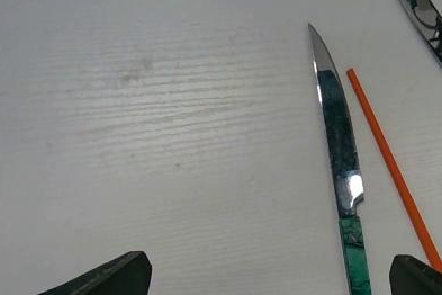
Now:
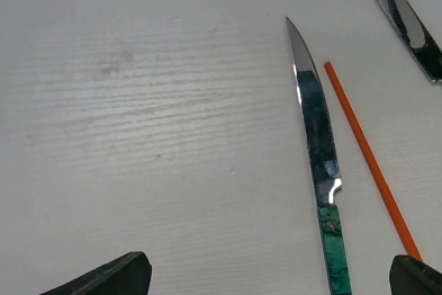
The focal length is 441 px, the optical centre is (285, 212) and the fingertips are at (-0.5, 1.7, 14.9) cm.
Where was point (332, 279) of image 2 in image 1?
[353, 293]
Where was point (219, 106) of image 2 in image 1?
[239, 114]
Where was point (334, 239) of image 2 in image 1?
[356, 251]
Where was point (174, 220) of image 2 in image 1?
[193, 230]
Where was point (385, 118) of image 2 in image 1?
[409, 127]
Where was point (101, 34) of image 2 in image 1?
[121, 41]
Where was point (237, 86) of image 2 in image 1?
[258, 93]
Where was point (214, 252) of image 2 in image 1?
[233, 264]
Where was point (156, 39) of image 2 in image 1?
[176, 47]
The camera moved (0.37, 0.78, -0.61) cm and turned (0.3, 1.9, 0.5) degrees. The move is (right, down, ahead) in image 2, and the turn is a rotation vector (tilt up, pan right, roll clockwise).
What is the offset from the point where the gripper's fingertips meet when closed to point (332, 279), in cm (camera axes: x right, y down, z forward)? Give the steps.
Match in image 1: (353, 293)
Lens distortion: small
Corrected for the turn = (353, 293) rotated by (-0.3, -1.9, -0.5) degrees = (339, 294)
Disparity in y = 294 − 279 = 15 px
Pixels from centre = 294 − 212 = 82 px
Depth = (focal length × move down − pixels from centre × move ahead) / disparity = (441 × 0.78 − 82 × (-0.61)) / 15 = (343.98 − (-50.02)) / 15 = 394 / 15 = 26.3 cm
Right of the camera = (x − centre x) × depth / focal length = (332 − 285) × 26.3 / 441 = 2.8 cm
Down from the camera = (y − centre y) × depth / focal length = (279 − 212) × 26.3 / 441 = 4.0 cm
From the fingertips = (right, down, depth) − fingertips = (2.8, 4.0, 26.3) − (-0.5, 1.7, 14.9) = (3.3, 2.3, 11.4) cm
Would the fingertips close on that exact spot? no
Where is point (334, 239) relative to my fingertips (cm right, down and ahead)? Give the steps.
Match in image 1: (356, 251)
Lens distortion: small
Corrected for the turn = (356, 251) rotated by (-0.3, -1.9, -0.5) degrees = (341, 253)
Disparity in y = 253 − 239 = 14 px
Pixels from centre = 253 − 212 = 41 px
Depth = (focal length × move down − pixels from centre × move ahead) / disparity = (441 × 0.78 − 41 × (-0.61)) / 14 = (343.98 − (-25.01)) / 14 = 368.99 / 14 = 26.4 cm
Right of the camera = (x − centre x) × depth / focal length = (334 − 285) × 26.4 / 441 = 2.9 cm
Down from the camera = (y − centre y) × depth / focal length = (239 − 212) × 26.4 / 441 = 1.6 cm
From the fingertips = (right, down, depth) − fingertips = (2.9, 1.6, 26.4) − (-0.5, 1.7, 14.9) = (3.4, -0.1, 11.5) cm
Would the fingertips close on that exact spot? no
